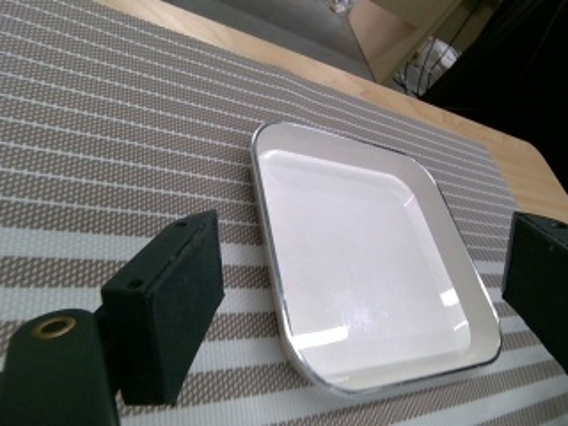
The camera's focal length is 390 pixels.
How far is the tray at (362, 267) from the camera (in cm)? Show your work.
True size ≈ 15.4 cm
Opposite edges: (352, 138), (401, 383)
Size in pixels = √((401 − 352)² + (383 − 138)²) = 250 px
Depth = focal length × true size ÷ size in pixels = 390 × 15.4 ÷ 250 = 24.0 cm
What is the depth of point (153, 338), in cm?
6.5
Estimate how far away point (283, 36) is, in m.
1.541
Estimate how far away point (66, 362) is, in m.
0.052
